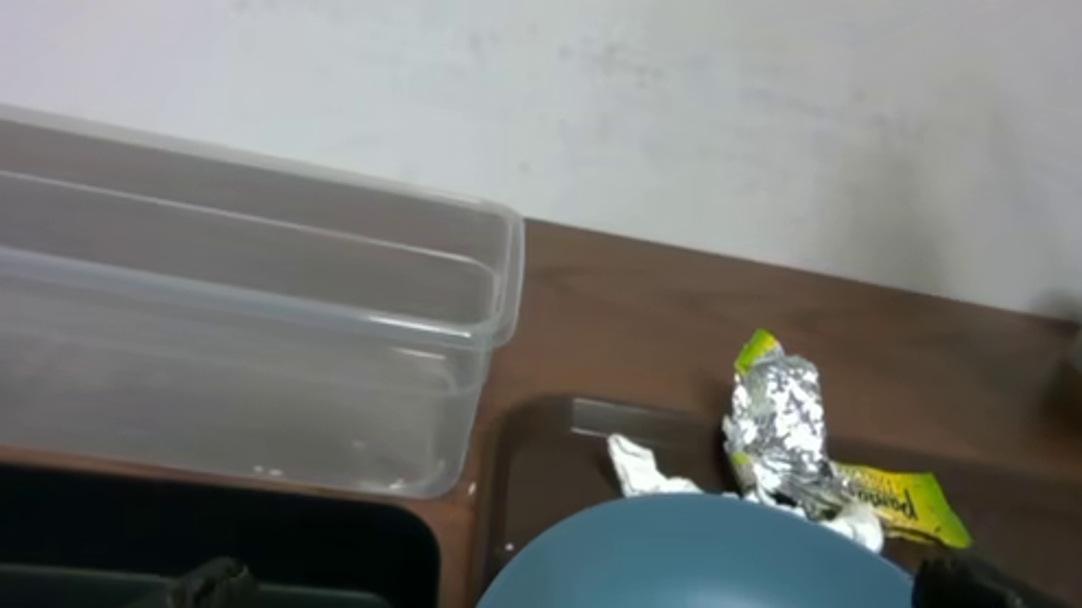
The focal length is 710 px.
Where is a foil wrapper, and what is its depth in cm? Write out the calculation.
Position in the image: (777, 425)
Endpoints: (753, 340), (795, 501)
Span in the image = √((795 - 753)² + (501 - 340)²) = 166 px
Physical span ≈ 9.0 cm
Distance from the camera = focal length · physical span / span in the image = 710 · 9.0 / 166 = 38.5 cm
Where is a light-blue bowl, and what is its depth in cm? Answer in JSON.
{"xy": [663, 552], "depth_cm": 28.6}
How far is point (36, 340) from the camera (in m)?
0.259
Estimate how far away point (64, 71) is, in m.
0.528
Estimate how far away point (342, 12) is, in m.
0.521
